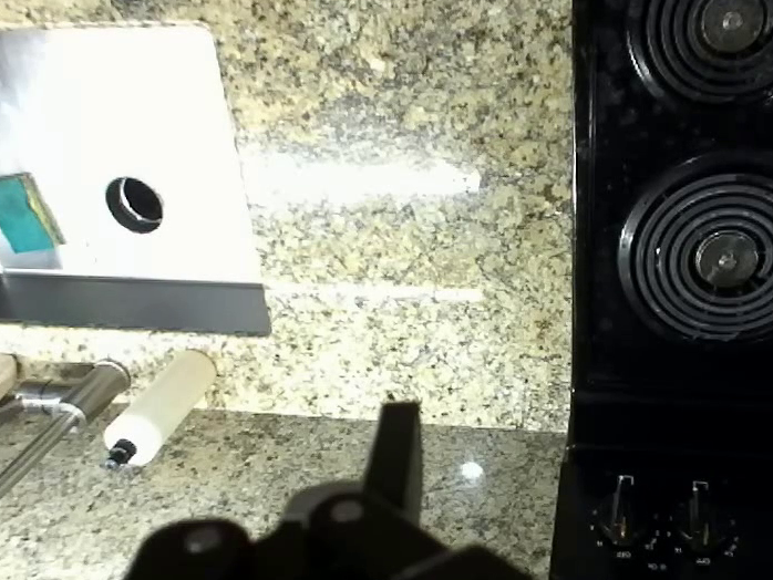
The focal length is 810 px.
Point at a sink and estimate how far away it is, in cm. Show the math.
Pixel: (100, 153)
Edges: (37, 29), (43, 325)
Size in pixels = √((43 - 37)² + (325 - 29)²) = 296 px
True size ≈ 36.4 cm
Depth = focal length · true size / size in pixels = 810 · 36.4 / 296 = 99.6 cm
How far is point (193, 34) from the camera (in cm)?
84.6
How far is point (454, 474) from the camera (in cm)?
97.7
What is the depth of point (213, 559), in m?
0.102
